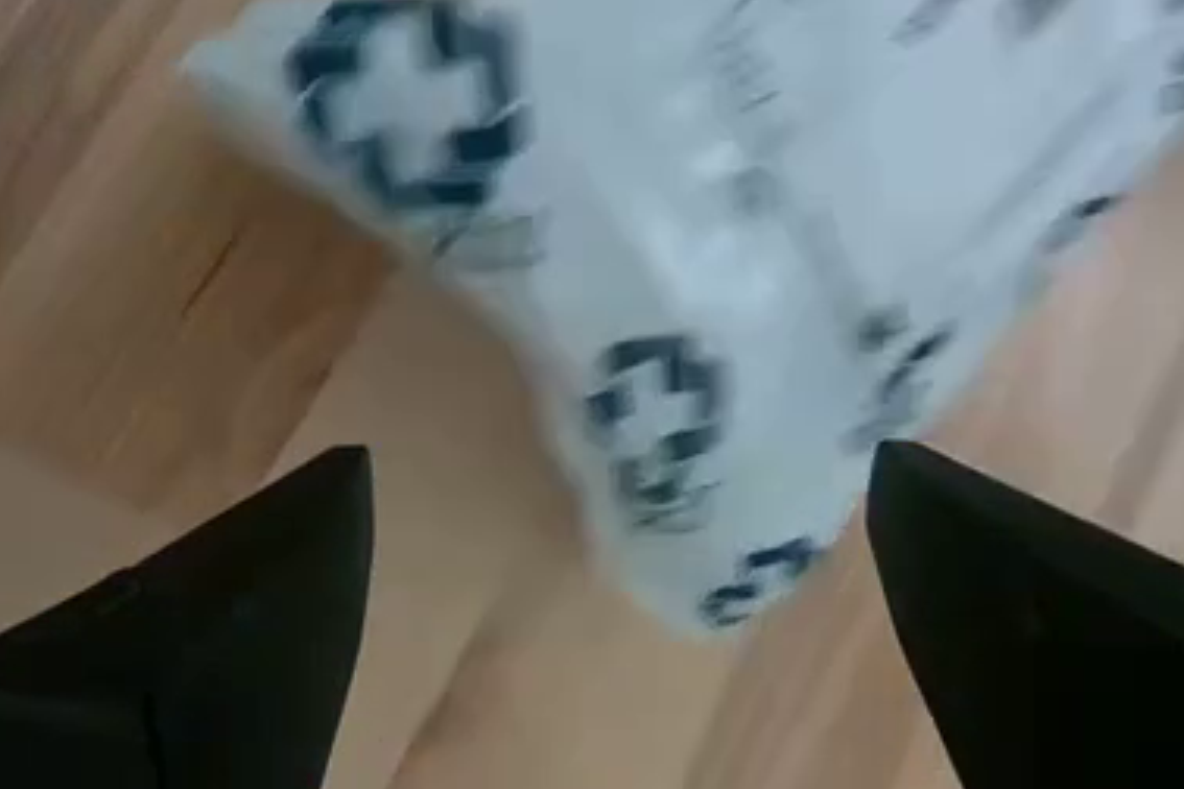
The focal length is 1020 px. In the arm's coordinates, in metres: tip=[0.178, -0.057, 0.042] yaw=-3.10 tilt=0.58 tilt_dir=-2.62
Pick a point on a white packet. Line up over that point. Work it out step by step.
White packet: at (737, 89)
Where the gripper would land: (579, 469)
Error right in the picture ≈ 0.015 m
Error up in the picture ≈ 0.043 m
Picture right, in the arm's axes = (cos(yaw), sin(yaw)) = (cos(-3.10), sin(-3.10)) = (-0.999, -0.042)
Picture up, in the arm's axes = (-sin(yaw), cos(yaw)) = (0.042, -0.999)
Move = error right · picture right + error up · picture up = 0.015 · (-0.999, -0.042) + 0.043 · (0.042, -0.999) = (-0.013, -0.044) m
Target = tip + move = (0.178, -0.057) + (-0.013, -0.044) = (0.165, -0.101) m
Distance to move = √((-0.013)² + (-0.044)²) = 0.046 m
Lined up before moving (within 0.02 m)? 0.046 ≥ 0.02, so no
